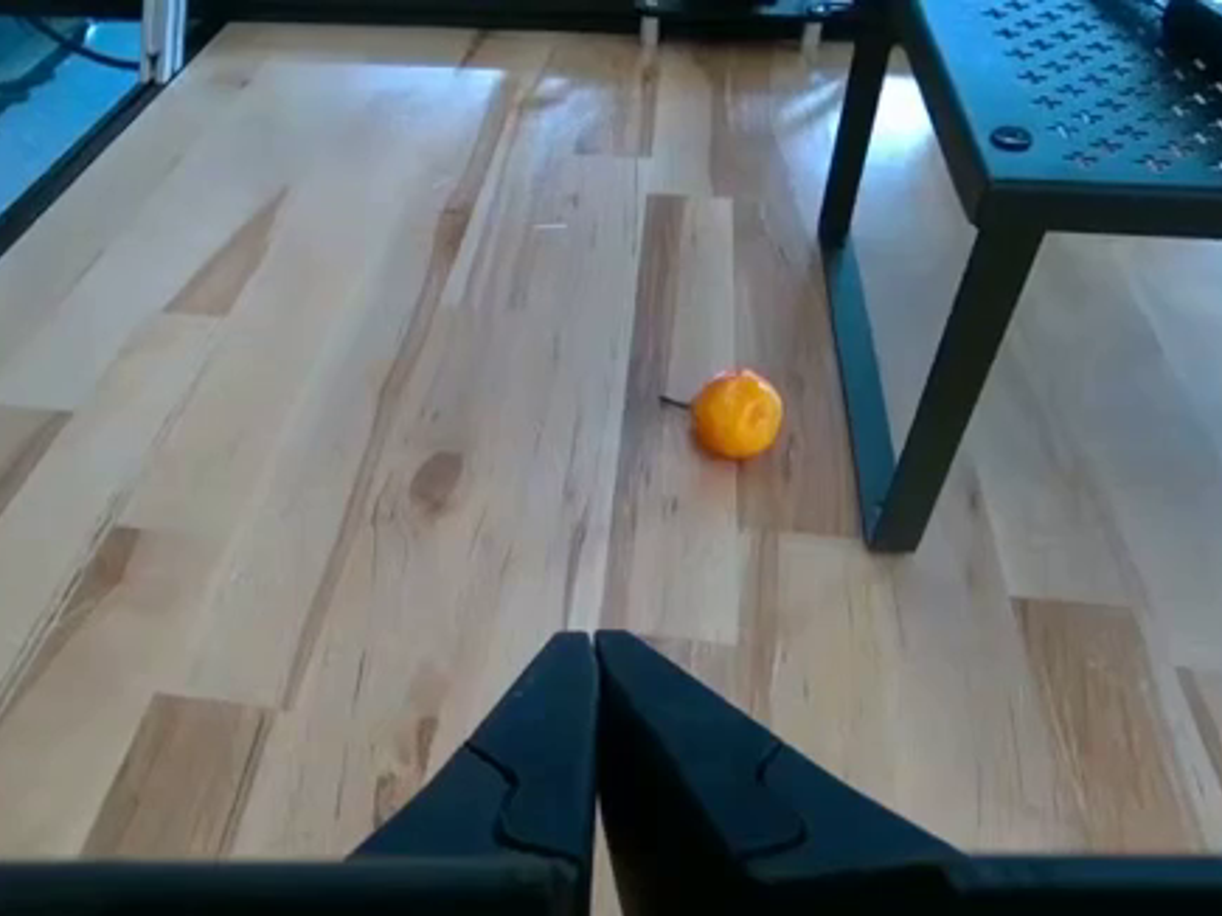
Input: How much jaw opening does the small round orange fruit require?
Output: approximately 3.1 cm
